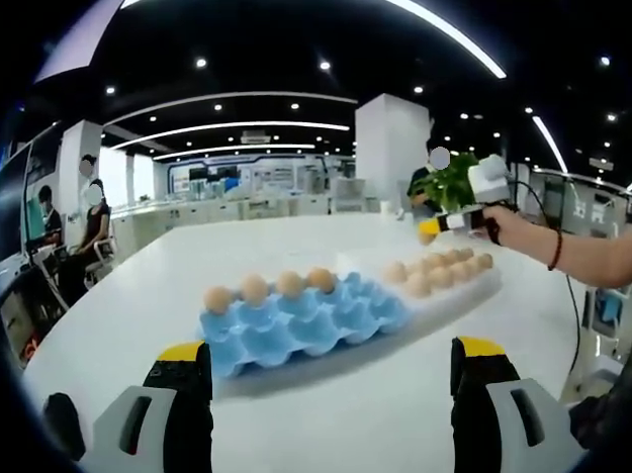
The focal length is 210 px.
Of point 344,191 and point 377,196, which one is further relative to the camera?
point 377,196

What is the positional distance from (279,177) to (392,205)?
16.372 feet

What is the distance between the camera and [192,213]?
246.0 cm

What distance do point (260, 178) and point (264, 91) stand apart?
2683 mm

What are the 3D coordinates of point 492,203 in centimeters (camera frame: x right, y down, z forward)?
(29.0, -5.7, 26.2)

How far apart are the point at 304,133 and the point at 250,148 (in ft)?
5.572

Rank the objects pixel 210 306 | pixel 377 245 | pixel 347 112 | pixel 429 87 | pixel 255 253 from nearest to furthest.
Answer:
1. pixel 210 306
2. pixel 255 253
3. pixel 377 245
4. pixel 429 87
5. pixel 347 112

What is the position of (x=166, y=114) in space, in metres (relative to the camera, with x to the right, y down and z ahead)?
(-3.405, -2.757, 3.374)

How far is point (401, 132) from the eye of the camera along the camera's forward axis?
324.6 cm

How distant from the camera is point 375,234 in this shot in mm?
754

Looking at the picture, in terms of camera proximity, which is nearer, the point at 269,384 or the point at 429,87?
the point at 269,384

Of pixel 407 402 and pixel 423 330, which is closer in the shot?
pixel 407 402

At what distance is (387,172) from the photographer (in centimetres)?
333.5

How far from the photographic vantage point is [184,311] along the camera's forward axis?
0.272 metres

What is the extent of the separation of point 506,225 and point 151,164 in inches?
313.14

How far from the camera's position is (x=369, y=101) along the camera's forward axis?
11.290 ft

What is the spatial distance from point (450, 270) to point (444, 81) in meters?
3.839

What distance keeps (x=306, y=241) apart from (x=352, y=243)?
0.142 metres

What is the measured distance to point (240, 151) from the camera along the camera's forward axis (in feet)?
19.495

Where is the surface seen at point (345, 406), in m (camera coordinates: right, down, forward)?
(0.023, 0.144, 0.139)

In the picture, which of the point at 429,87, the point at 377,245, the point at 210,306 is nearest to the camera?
the point at 210,306

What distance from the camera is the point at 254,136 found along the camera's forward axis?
5556 mm

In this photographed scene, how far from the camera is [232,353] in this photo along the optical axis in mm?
175
